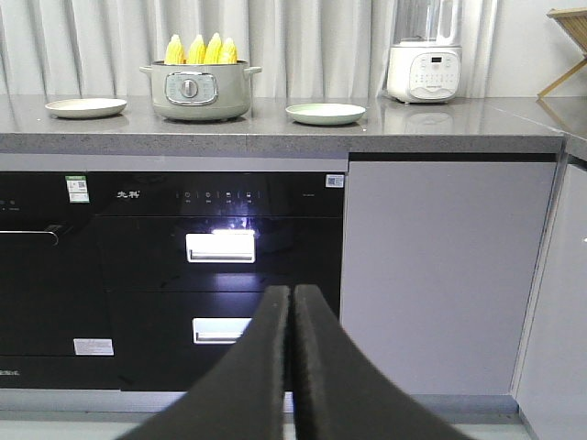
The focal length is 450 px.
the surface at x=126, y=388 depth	127.3 cm
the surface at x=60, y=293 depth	115.5 cm
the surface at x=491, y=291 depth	112.9 cm
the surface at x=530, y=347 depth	114.7 cm
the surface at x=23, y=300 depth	116.0 cm
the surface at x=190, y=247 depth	110.8 cm
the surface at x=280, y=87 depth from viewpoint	157.5 cm
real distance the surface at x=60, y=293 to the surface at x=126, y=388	33.0 cm
